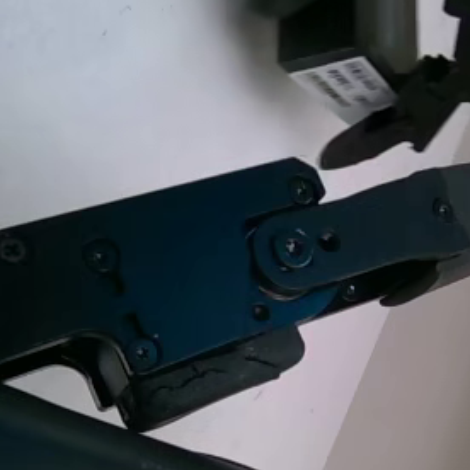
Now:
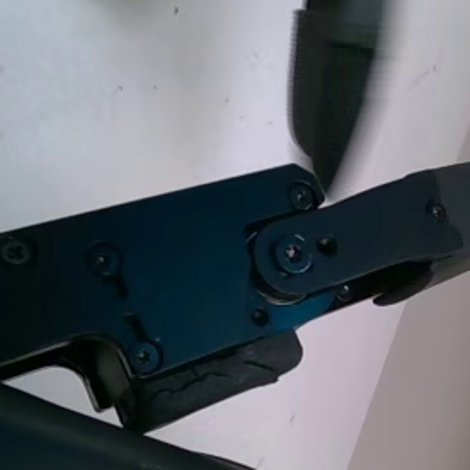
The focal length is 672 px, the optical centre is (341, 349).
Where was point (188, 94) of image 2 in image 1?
[196, 20]
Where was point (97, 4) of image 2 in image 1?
out of view
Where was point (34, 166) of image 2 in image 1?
[43, 78]
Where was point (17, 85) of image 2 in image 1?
out of view
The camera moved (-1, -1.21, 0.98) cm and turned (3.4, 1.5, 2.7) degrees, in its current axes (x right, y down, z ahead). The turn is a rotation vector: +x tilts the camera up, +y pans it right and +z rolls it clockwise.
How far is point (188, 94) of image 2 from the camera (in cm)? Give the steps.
Match in image 1: (196, 20)
Lens distortion: small
With the camera's turn undone = (196, 20) rotated by (-3.4, -1.5, -2.7) degrees = (167, 74)
Shift in x = 167 - 188 = -21 px
Pixels from centre = 167 - 341 = -174 px
Depth = (focal length * move right - pixels from centre * move ahead) / shift = (672 * (-1) - (-174) * 0.98) / (-21) = (-672 - (-170.52)) / (-21) = -501.48 / (-21) = 23.9 cm
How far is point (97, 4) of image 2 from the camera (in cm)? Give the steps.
Match in image 1: out of view, so can't triangulate
Estimated depth ~ 19.9 cm
